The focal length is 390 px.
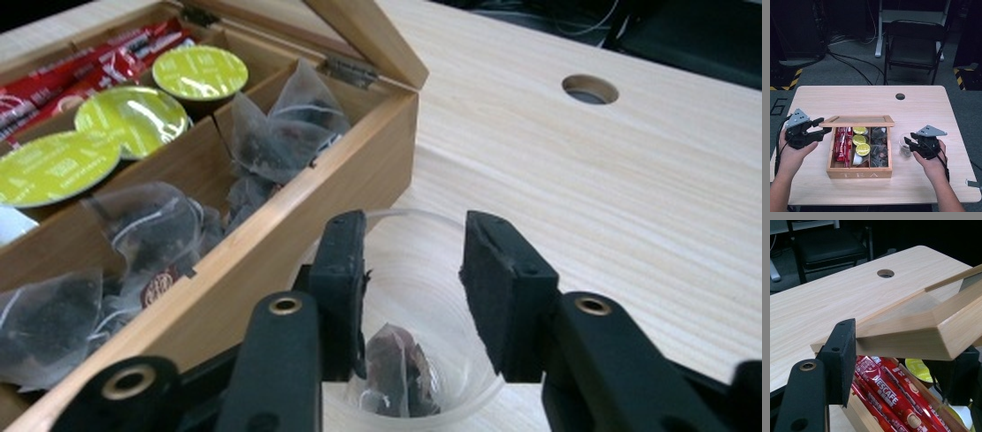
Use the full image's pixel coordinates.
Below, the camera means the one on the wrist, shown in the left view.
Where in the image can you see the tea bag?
(395, 366)

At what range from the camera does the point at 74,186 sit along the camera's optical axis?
0.538 ft

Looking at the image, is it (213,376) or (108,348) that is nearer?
(213,376)

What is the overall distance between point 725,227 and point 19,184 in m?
0.392

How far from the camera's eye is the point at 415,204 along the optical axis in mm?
267

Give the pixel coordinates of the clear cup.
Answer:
[422,315]

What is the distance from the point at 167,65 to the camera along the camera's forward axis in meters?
0.231

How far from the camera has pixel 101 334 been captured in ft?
0.511

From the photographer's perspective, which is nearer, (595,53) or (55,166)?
(55,166)

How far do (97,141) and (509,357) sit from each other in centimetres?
20.4

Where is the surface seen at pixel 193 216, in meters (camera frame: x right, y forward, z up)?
(-0.085, 0.176, -0.001)

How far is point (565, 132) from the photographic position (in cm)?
31.9

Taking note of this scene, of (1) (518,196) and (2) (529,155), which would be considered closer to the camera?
(1) (518,196)

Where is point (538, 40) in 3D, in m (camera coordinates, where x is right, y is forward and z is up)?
(0.170, 0.418, 0.188)

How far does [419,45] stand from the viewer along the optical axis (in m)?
0.407

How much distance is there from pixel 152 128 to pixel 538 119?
28.5 cm

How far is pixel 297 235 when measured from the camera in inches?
6.97

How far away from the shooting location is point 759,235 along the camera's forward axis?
0.252 m

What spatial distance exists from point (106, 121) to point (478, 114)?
0.265m
